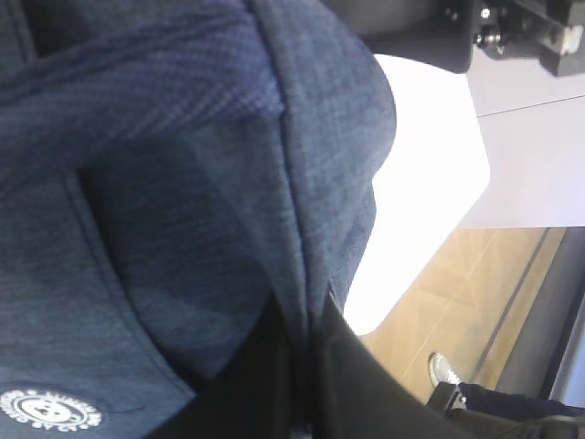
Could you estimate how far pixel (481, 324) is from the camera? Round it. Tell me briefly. Pixel (481, 324) sits 227 cm from the camera.
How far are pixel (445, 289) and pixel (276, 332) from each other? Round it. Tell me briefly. The direct distance between pixel (445, 289) and pixel (276, 332) works out to 212 cm.
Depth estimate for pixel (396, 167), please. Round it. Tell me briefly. Pixel (396, 167) appears at a camera distance of 55 cm.
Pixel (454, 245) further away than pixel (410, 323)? Yes
